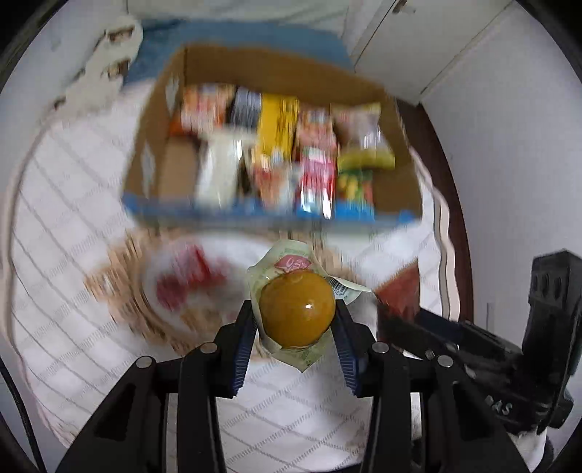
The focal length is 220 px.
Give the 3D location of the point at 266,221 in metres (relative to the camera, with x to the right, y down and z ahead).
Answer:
(-0.025, -0.025, 0.224)

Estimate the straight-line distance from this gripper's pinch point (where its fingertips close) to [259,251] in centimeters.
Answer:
16.5

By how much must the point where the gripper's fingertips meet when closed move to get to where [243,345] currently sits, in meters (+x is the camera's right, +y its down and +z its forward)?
(-0.020, 0.007, -0.045)

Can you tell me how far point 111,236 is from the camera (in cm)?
22.2

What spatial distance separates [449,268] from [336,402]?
1.087 feet

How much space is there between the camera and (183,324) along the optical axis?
0.834ft

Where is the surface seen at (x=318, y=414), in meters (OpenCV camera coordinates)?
(0.042, 0.266, 0.274)

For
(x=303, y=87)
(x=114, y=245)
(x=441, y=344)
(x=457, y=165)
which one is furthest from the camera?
(x=457, y=165)

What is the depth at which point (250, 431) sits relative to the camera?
244 millimetres

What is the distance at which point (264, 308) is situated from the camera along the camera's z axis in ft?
0.337

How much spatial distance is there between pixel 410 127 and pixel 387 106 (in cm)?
176.3

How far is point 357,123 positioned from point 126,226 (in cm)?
36.0

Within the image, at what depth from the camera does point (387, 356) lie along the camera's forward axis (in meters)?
0.068

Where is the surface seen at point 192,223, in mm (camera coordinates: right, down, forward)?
(-103, -23, 215)

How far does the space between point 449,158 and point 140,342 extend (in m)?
2.210

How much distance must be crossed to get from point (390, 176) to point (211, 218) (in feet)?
0.848

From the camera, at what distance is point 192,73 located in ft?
0.763

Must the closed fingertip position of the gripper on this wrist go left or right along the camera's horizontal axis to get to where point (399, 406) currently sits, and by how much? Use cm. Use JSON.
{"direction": "right", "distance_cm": 3.1}

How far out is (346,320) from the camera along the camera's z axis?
9.7 cm

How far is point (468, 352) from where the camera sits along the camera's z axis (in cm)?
12.5

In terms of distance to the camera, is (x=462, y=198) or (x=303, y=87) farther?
(x=462, y=198)

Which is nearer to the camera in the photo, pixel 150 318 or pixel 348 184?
pixel 150 318

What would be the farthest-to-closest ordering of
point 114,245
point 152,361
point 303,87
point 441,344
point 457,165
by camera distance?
point 457,165 → point 303,87 → point 114,245 → point 441,344 → point 152,361

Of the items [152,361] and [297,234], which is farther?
[297,234]

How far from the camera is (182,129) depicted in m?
0.243

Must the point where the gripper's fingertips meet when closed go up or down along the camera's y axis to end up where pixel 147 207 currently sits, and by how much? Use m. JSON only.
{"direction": "up", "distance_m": 0.067}

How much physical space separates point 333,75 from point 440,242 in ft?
1.195
